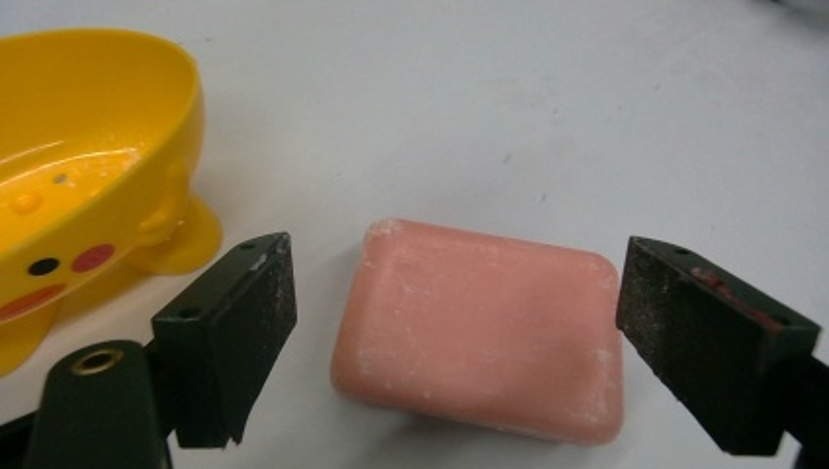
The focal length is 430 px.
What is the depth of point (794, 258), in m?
0.158
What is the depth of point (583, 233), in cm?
16.0
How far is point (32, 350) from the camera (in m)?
0.133
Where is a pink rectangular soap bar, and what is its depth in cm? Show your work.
Location: (479, 341)
Edge pixels: (347, 307), (621, 354)
Span in the image = sqrt((621 - 347)**2 + (354 - 307)**2) = 278 px
Physical span ~ 7.4 cm
Distance = focal length * physical span / span in the image = 430 * 7.4 / 278 = 11.4 cm
